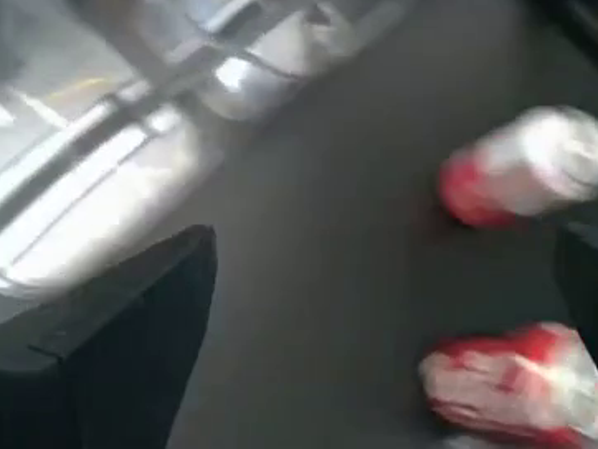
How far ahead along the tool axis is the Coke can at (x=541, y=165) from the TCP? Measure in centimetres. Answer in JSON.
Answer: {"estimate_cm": 23.3}
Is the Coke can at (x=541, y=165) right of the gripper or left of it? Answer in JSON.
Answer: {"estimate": "right"}
